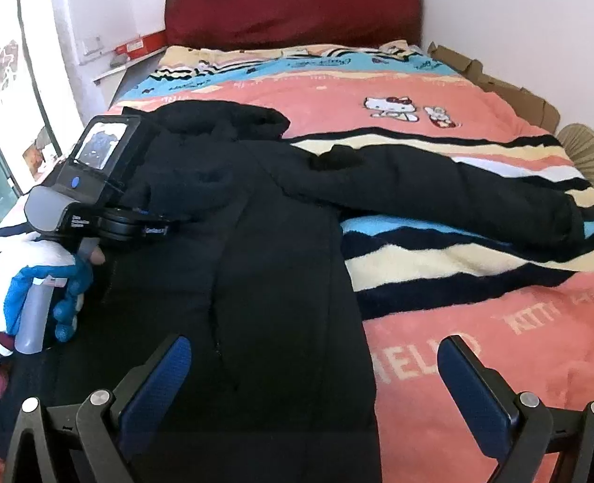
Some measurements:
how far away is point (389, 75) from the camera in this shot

The depth is 924 millimetres.

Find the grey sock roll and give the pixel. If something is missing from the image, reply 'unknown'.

unknown

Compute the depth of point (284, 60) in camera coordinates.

About 1146 millimetres from the camera.

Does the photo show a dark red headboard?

Yes.

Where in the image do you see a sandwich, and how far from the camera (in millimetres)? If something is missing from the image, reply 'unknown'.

unknown

